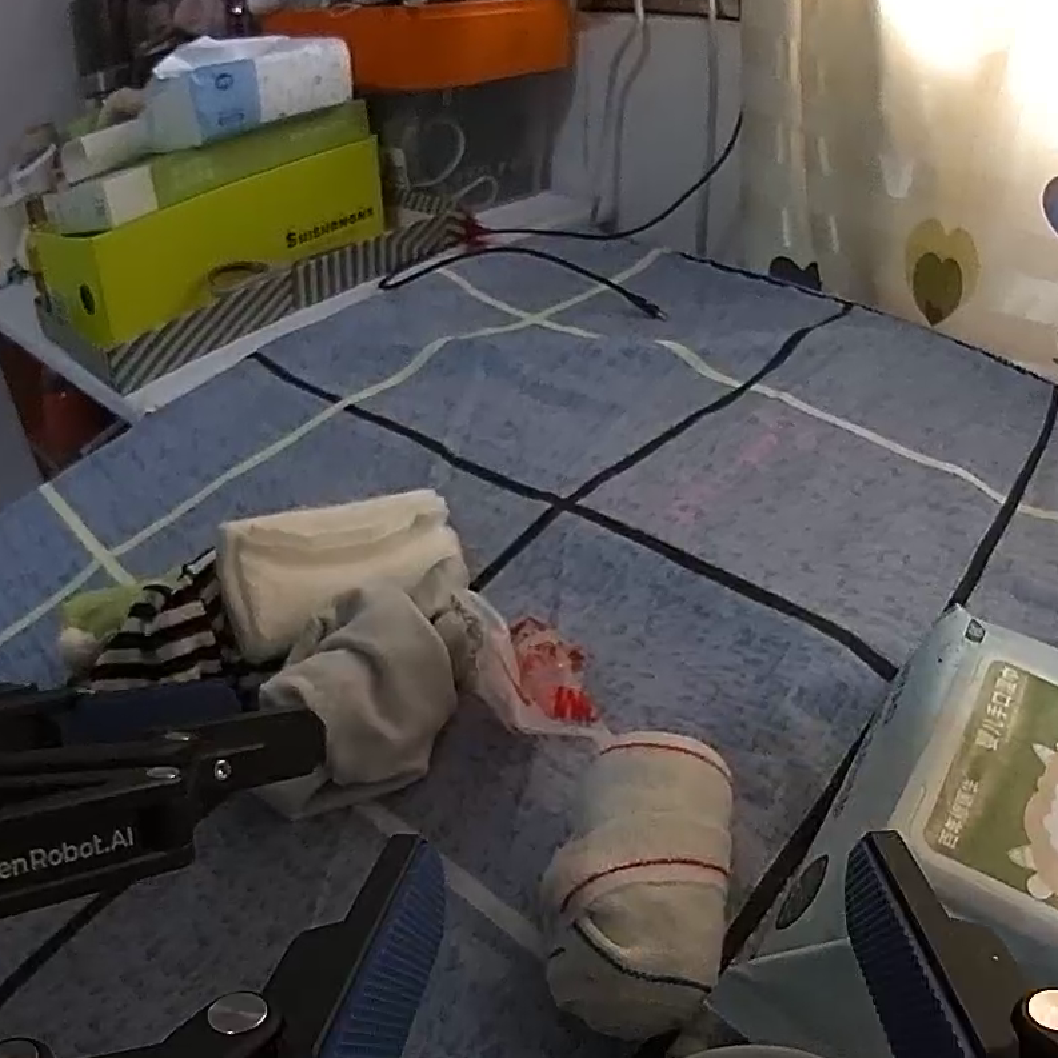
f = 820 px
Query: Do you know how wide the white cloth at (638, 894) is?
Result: about 4.7 cm
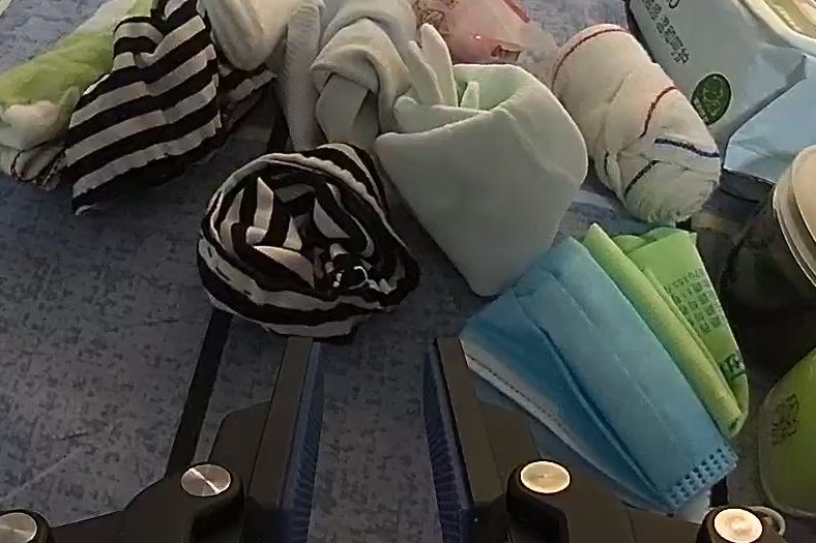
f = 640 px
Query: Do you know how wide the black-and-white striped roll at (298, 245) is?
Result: about 5.8 cm
